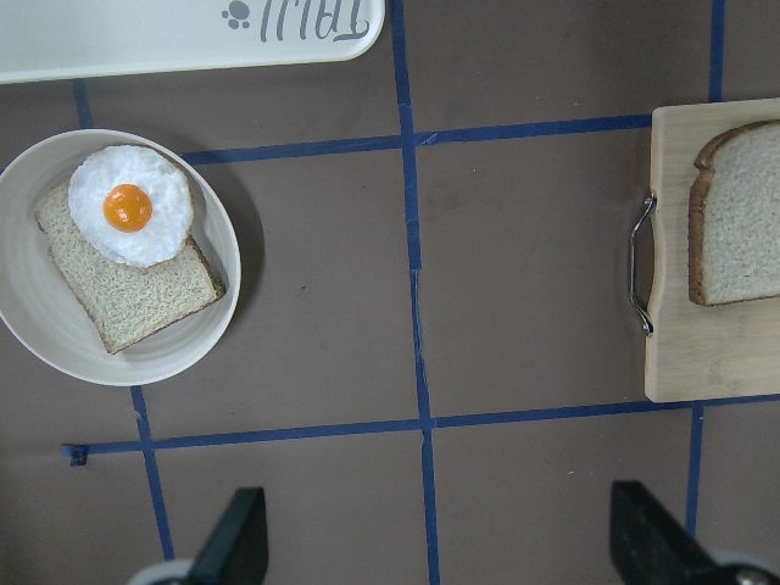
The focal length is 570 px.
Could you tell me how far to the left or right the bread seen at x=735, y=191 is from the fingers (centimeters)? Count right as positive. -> +24
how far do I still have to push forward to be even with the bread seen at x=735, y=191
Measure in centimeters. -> 28
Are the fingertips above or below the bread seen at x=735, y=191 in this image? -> below
